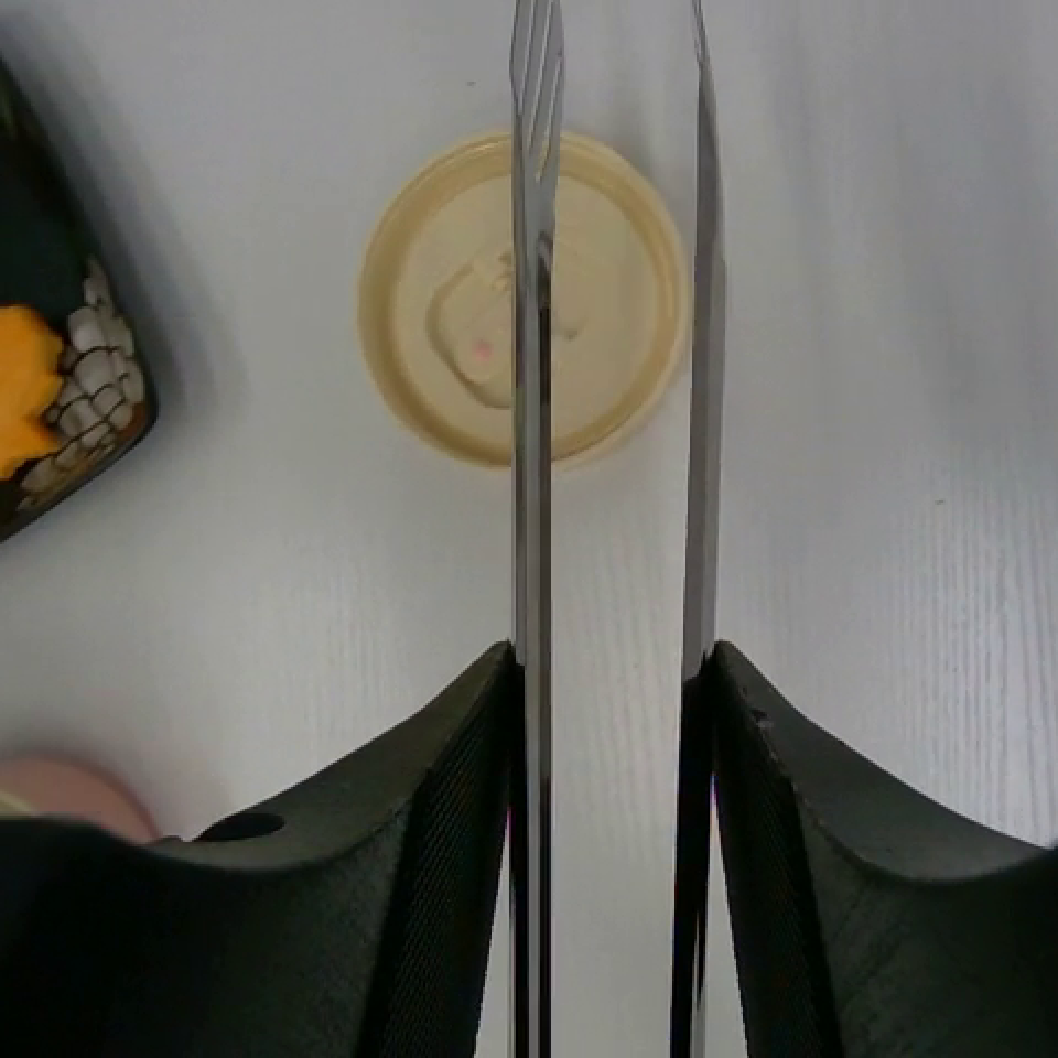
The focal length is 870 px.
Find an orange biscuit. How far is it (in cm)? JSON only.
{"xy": [5, 364], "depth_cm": 31.4}
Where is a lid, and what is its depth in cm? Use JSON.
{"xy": [437, 281], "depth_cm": 30.4}
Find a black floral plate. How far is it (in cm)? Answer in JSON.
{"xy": [5, 225], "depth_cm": 32.8}
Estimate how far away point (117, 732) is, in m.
0.339
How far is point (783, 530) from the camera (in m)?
0.294
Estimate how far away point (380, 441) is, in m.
0.316
